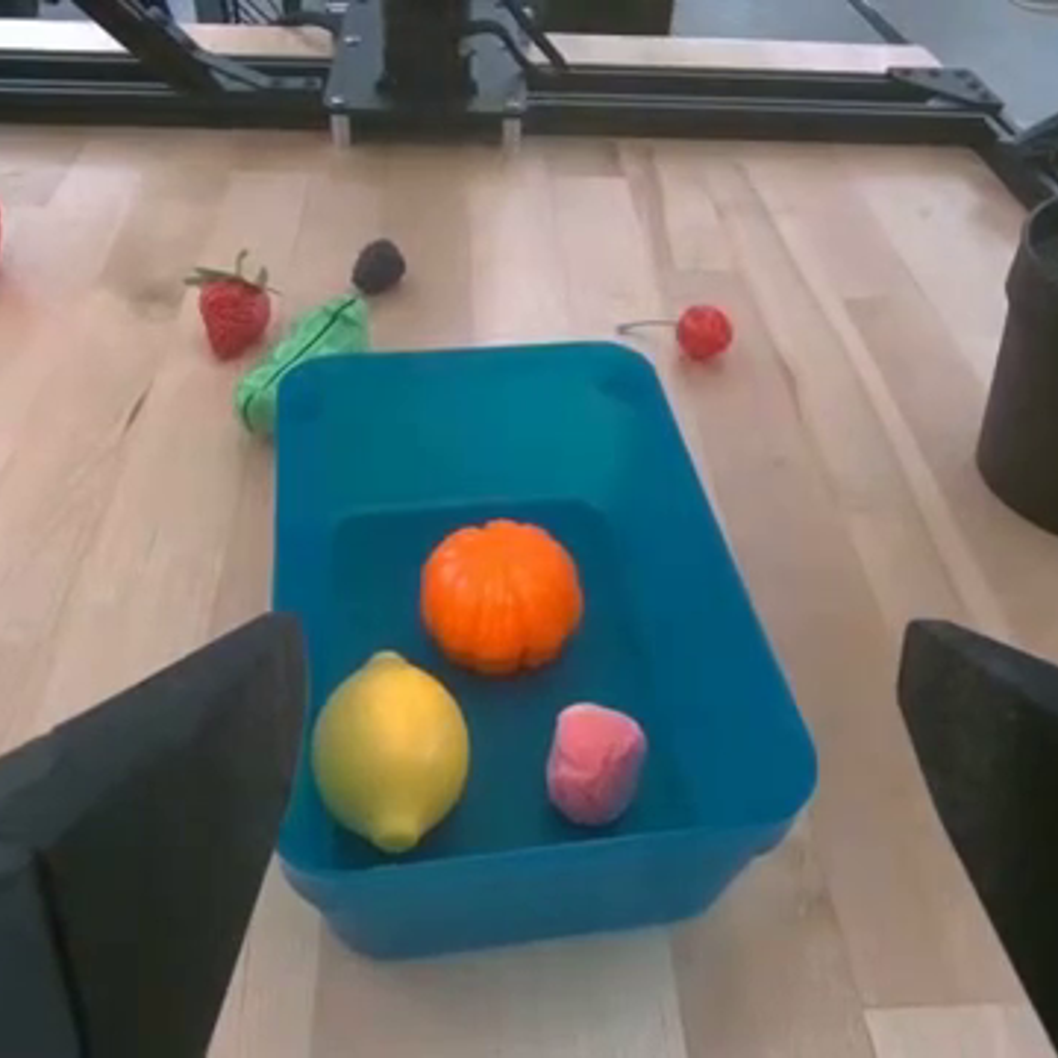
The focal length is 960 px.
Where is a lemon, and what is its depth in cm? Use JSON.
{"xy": [386, 733], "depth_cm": 25.2}
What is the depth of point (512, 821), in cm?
27.8
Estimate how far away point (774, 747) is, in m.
0.237
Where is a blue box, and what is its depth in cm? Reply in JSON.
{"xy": [439, 442], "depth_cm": 35.5}
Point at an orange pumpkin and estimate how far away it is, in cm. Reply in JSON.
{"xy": [504, 603], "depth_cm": 29.7}
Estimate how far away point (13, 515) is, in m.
0.361
